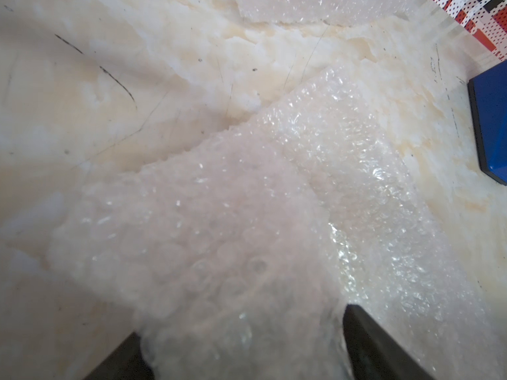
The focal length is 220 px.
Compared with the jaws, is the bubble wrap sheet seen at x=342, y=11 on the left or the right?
right

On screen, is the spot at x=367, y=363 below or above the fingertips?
below

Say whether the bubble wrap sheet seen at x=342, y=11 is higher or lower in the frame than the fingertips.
higher

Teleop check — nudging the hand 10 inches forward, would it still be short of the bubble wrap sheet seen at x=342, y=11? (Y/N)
N

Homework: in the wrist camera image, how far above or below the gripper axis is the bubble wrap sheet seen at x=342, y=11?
up by 5.6 inches

